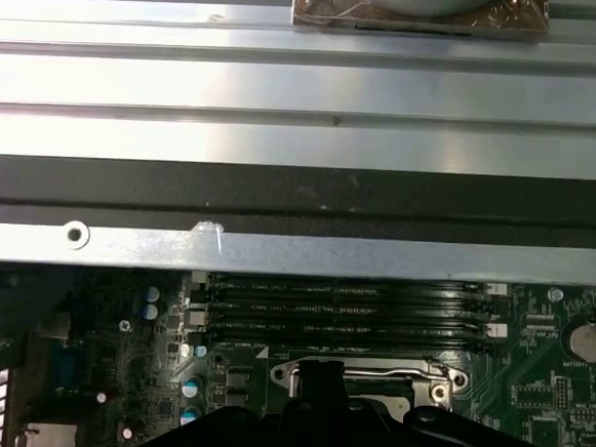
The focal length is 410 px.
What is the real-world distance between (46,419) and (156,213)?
0.171 meters

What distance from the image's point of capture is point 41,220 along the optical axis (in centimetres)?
6.9

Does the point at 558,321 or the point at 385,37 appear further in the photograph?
the point at 385,37

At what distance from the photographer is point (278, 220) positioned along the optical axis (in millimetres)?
70

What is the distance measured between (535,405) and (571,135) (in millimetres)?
163

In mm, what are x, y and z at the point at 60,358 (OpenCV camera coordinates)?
(-119, 68, 201)

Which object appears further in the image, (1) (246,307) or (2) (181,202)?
(1) (246,307)

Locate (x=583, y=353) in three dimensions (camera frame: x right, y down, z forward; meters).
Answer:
(0.147, 0.067, 0.209)

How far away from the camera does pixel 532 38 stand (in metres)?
0.256

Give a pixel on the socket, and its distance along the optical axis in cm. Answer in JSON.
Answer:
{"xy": [371, 374], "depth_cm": 20.9}

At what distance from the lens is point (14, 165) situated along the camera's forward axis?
0.227ft

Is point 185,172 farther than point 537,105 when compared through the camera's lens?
No

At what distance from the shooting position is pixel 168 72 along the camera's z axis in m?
0.252

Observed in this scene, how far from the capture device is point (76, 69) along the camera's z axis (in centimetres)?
25.0

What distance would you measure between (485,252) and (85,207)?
0.228ft

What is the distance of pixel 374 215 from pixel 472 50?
0.238 metres

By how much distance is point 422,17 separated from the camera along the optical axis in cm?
24.9

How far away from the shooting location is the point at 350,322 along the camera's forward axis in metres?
0.213
